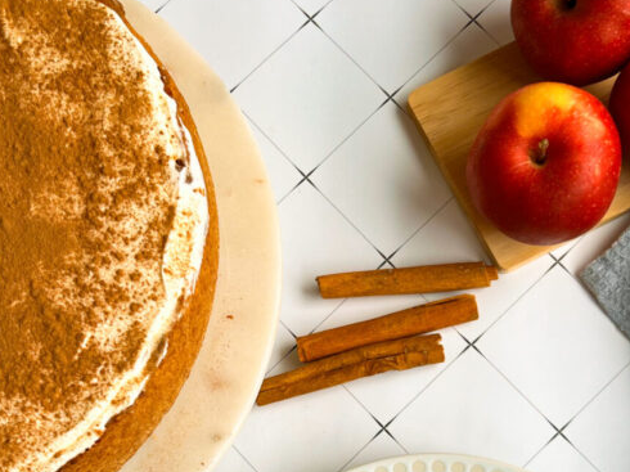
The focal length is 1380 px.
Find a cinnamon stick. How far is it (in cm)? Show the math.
Position in the image: (352, 367)
Edges: (257, 395), (442, 342)
Size in the image = √((442 − 257)² + (395 − 342)²) = 192 px
Physical size ≈ 8.2 cm
Distance from the camera = focal length × physical size ÷ size in the image = 1380 × 8.2 ÷ 192 = 58.9 cm
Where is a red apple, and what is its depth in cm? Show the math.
Position in the image: (545, 163)
Edges: (512, 237), (579, 88)
Size in the image = √((579 − 512)² + (237 − 88)²) = 163 px
Physical size ≈ 6.7 cm
Distance from the camera = focal length × physical size ÷ size in the image = 1380 × 6.7 ÷ 163 = 56.7 cm
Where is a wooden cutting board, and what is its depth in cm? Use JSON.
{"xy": [505, 73], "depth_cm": 61.2}
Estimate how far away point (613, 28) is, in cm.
57.2
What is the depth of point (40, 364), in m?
0.475
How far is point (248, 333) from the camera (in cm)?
53.3
